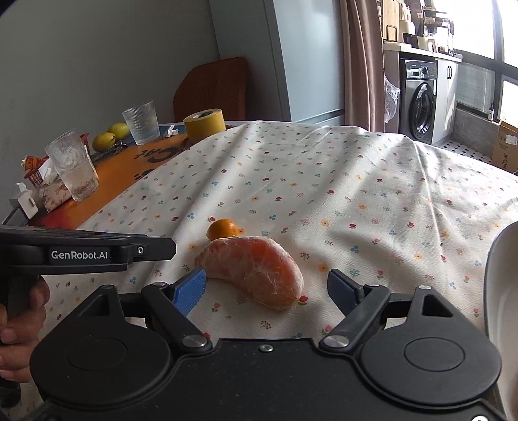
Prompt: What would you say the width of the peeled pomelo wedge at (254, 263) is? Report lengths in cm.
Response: About 4.2 cm.

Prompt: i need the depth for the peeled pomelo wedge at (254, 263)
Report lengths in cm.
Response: Looks like 17.1 cm.

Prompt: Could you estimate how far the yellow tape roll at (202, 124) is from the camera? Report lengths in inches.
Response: I'd say 16.8 in.

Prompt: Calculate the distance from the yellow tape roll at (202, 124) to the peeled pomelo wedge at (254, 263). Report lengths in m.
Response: Just about 0.346 m.

